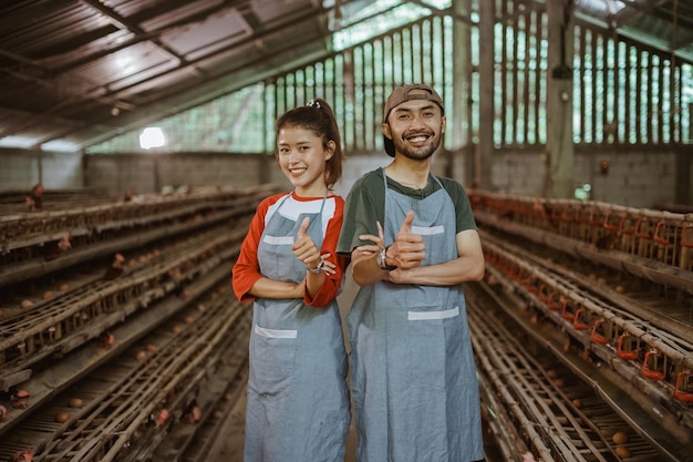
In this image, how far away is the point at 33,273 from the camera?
339cm

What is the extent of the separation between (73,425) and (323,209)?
193 centimetres

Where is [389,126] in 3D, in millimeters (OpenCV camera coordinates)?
(147, -360, 2168)

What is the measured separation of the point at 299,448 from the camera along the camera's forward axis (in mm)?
2182

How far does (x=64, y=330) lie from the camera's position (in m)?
3.41

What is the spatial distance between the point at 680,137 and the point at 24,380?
14334 mm

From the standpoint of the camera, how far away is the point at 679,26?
33.9ft

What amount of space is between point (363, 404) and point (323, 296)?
1.31 feet

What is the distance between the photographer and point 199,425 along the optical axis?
410cm

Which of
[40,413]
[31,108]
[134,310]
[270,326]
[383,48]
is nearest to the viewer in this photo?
[270,326]

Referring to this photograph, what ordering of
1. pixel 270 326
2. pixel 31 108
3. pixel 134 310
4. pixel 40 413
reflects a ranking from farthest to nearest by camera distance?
pixel 31 108, pixel 134 310, pixel 40 413, pixel 270 326

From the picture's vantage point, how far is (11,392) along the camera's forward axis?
288 centimetres

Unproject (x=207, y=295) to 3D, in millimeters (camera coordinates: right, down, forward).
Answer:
(-1544, 713, 6965)

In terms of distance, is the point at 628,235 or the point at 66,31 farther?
the point at 66,31

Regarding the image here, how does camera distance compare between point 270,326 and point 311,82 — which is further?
point 311,82

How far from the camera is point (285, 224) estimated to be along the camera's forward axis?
2270mm

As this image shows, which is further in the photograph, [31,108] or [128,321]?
[31,108]

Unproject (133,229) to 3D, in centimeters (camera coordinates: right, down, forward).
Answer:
(-178, -1, 523)

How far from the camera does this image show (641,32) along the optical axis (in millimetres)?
13250

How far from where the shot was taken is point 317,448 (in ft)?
7.20

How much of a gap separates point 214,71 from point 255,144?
3.02 meters

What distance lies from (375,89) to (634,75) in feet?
19.7

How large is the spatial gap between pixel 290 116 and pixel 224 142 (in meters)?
13.8
